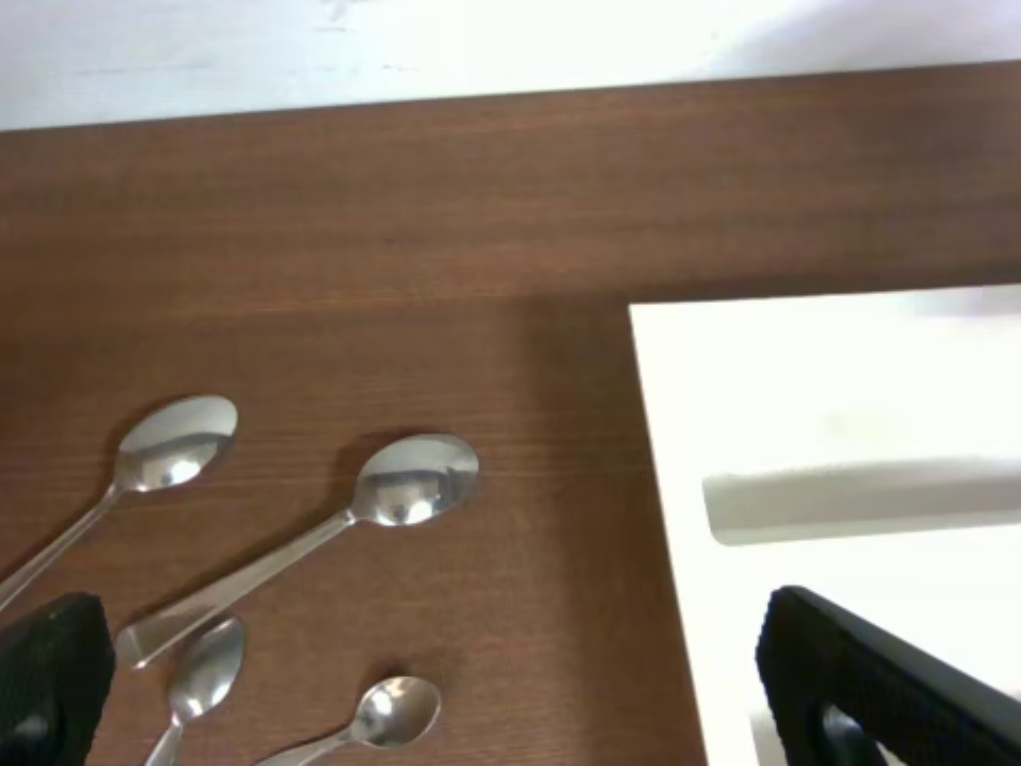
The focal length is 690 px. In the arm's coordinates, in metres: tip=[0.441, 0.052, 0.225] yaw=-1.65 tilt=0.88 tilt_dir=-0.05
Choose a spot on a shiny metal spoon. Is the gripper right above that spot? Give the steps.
Shiny metal spoon: at (179, 437)
Spot straight below the gripper: (450, 673)
Offset right in the picture ≈ -0.136 m
Offset up in the picture ≈ 0.107 m
Picture right, in the arm's axes = (cos(yaw), sin(yaw)) = (cos(-1.65), sin(-1.65)) = (-0.079, -0.997)
Picture up, in the arm's axes = (-sin(yaw), cos(yaw)) = (0.997, -0.079)
Move = offset right × picture right + offset up × picture up = -0.136 × (-0.079, -0.997) + 0.107 × (0.997, -0.079) = (0.117, 0.127) m
Target = tip + move = (0.441, 0.052) + (0.117, 0.127) = (0.558, 0.179) m
Distance to move = √(0.117² + 0.127²) = 0.173 m
Lined up (within 0.02 m)? 0.173 ≥ 0.02, so no
